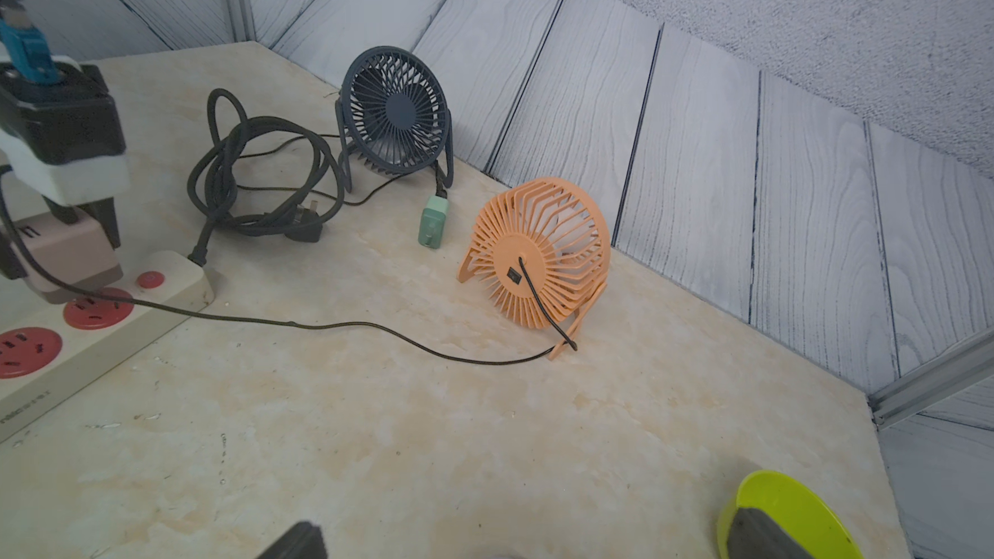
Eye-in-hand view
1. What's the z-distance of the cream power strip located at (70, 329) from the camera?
25.5 centimetres
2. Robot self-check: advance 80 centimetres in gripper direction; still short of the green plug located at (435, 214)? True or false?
false
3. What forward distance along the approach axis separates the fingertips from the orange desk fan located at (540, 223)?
28.1 centimetres
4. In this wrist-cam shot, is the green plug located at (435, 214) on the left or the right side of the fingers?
left
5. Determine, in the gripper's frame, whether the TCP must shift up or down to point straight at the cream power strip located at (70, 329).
down
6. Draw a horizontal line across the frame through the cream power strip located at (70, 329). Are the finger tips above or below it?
below
